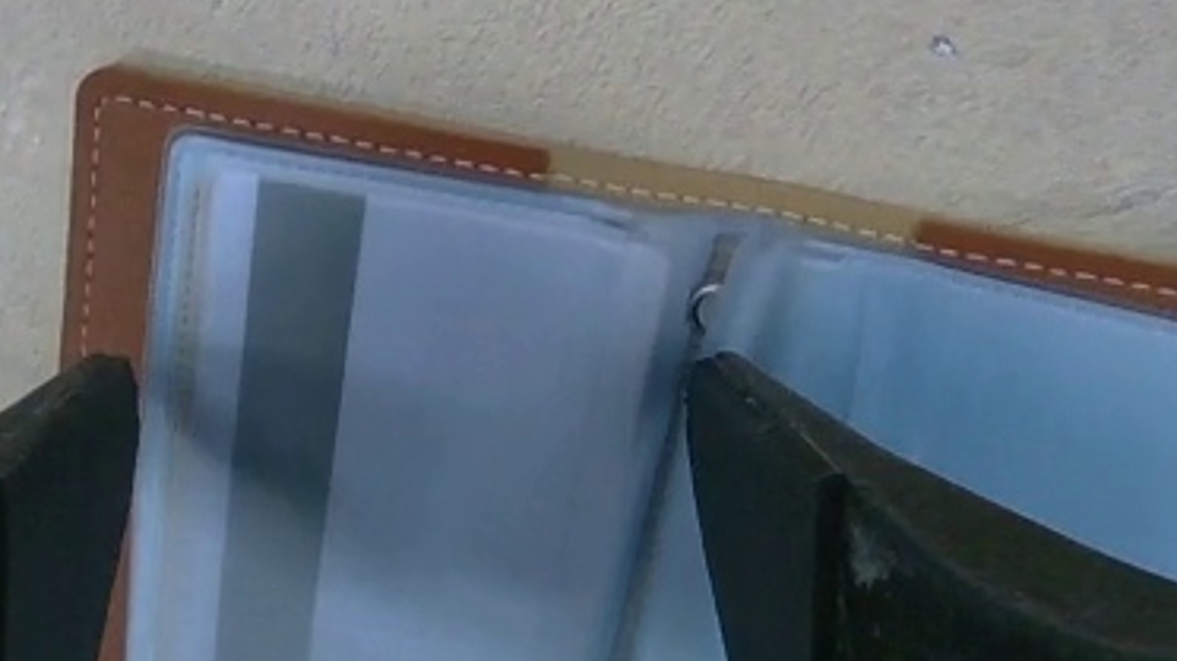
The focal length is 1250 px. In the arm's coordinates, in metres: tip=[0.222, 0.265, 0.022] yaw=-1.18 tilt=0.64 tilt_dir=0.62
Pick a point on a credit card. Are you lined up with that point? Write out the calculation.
Credit card: pixel (365, 567)
Spot straight below the gripper: (414, 373)
Error right in the image ≈ -0.006 m
Error up in the image ≈ -0.029 m
Image right, in the arm's axes = (cos(yaw), sin(yaw)) = (cos(-1.18), sin(-1.18)) = (0.381, -0.925)
Image up, in the arm's axes = (-sin(yaw), cos(yaw)) = (0.925, 0.381)
Move = error right · image right + error up · image up = -0.006 · (0.381, -0.925) + (-0.029) · (0.925, 0.381) = (-0.029, -0.005) m
Target = tip + move = (0.222, 0.265) + (-0.029, -0.005) = (0.193, 0.260) m
Length of the move = √((-0.029)² + (-0.005)²) = 0.029 m
Lined up (within 0.02 m)? 0.029 ≥ 0.02, so no
